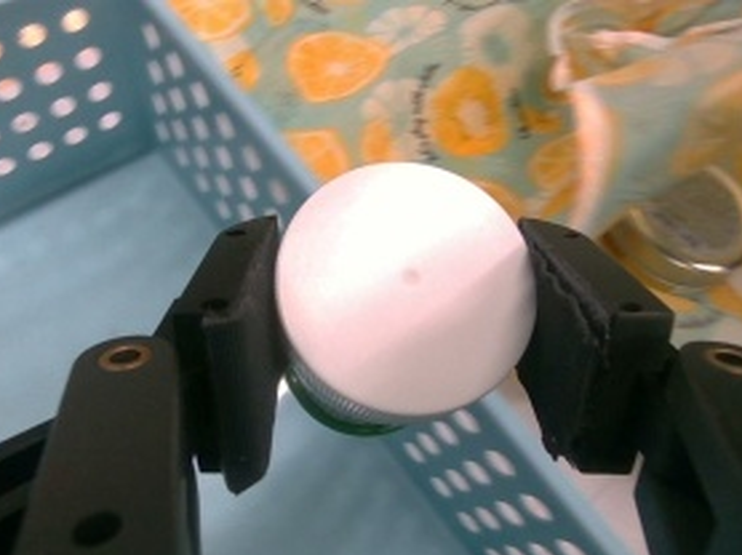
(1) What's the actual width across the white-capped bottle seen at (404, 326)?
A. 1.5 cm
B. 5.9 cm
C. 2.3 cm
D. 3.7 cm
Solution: D. 3.7 cm
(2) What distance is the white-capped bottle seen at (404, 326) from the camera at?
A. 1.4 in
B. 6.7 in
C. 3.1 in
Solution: C. 3.1 in
